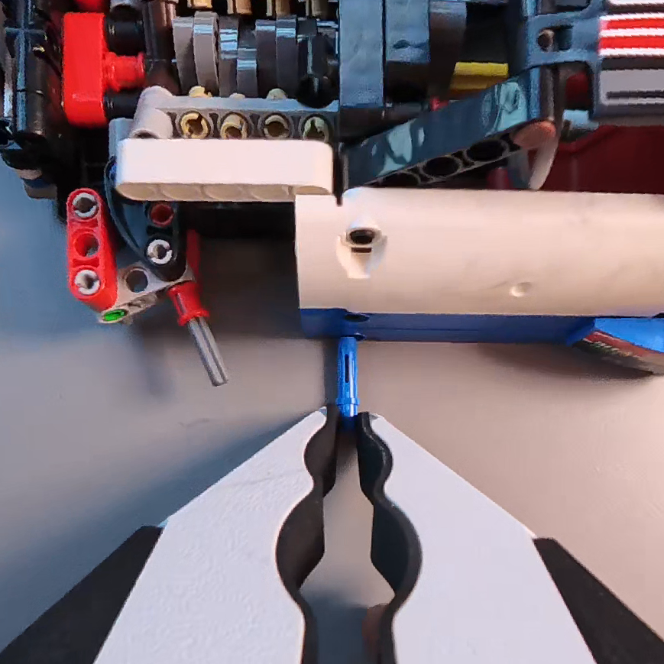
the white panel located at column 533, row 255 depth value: 12.1 cm
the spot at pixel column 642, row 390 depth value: 15.7 cm
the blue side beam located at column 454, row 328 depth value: 14.7 cm
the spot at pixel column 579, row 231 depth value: 11.8 cm
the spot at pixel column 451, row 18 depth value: 12.7 cm
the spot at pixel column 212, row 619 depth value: 7.4 cm
